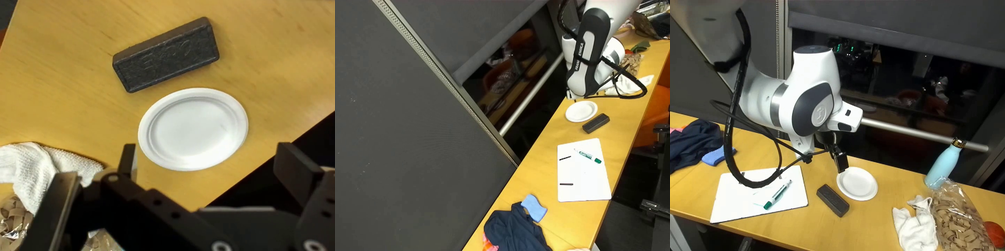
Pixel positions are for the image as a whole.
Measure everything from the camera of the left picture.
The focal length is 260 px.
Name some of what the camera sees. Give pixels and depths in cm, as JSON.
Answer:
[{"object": "white plate", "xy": [193, 128], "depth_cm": 41.3}]

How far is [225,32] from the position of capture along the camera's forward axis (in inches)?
12.65

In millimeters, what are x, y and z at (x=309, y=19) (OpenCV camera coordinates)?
(173, -130, 318)

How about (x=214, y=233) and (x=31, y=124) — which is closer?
(x=214, y=233)

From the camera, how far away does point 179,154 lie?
449 millimetres

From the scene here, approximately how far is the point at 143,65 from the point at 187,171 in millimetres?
240

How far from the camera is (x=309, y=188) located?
0.128m

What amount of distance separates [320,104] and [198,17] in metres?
0.241

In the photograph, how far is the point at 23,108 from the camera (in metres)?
0.373

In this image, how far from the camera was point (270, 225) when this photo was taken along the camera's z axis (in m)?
0.088

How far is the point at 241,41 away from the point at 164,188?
0.312 m

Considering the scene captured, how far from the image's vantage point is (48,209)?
0.297ft

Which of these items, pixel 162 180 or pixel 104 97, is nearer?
pixel 104 97

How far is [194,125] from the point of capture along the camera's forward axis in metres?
0.408

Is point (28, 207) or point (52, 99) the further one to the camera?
point (28, 207)

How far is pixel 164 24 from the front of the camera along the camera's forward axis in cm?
31.1

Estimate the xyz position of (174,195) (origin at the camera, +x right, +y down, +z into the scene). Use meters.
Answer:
(0.014, 0.145, 0.527)

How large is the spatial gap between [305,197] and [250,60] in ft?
0.828
